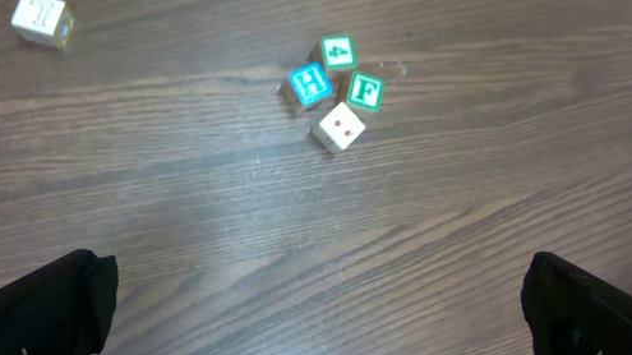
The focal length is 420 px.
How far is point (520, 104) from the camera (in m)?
0.43
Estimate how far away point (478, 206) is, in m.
0.40
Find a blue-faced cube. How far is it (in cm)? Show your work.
Position in the image: (308, 87)
Endpoints: (285, 97), (327, 76)
Apparent size = √((327 - 285)² + (97 - 76)²) = 47 px
Real size ≈ 4.1 cm
Depth = focal length · real size / apparent size = 420 · 4.1 / 47 = 36.6 cm
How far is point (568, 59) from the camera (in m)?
0.46
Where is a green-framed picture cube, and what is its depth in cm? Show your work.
Position in the image: (361, 87)
Endpoints: (341, 87), (382, 101)
Apparent size = √((382 - 341)² + (101 - 87)²) = 43 px
Real size ≈ 3.8 cm
Depth = focal length · real size / apparent size = 420 · 3.8 / 43 = 37.1 cm
